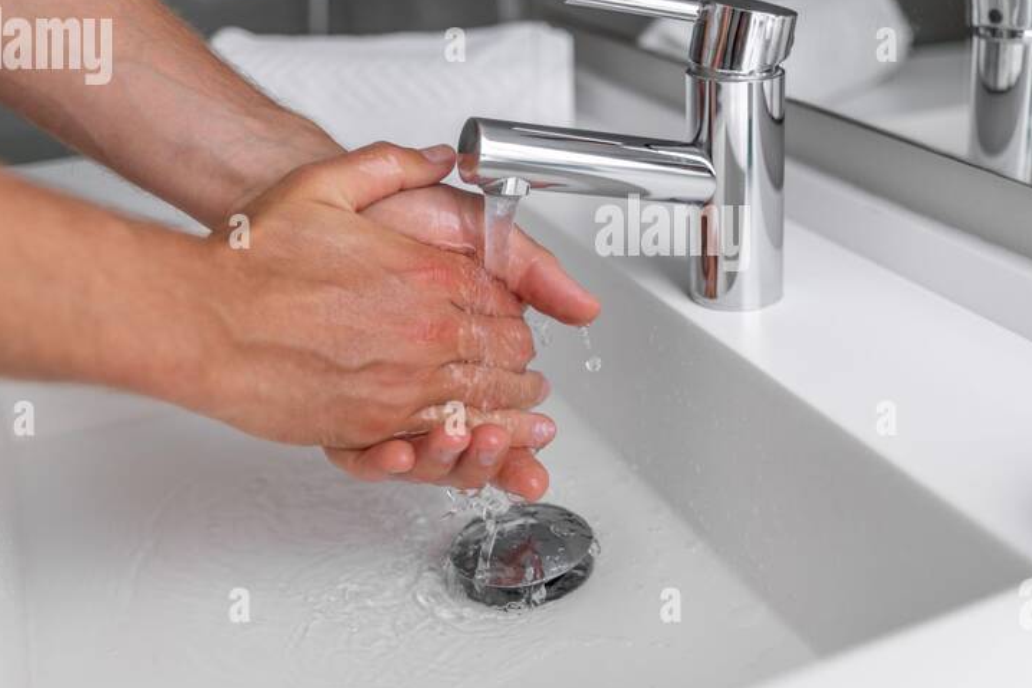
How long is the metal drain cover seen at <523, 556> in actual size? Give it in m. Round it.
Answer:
0.06 meters
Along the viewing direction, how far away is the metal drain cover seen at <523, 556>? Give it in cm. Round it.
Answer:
79 centimeters
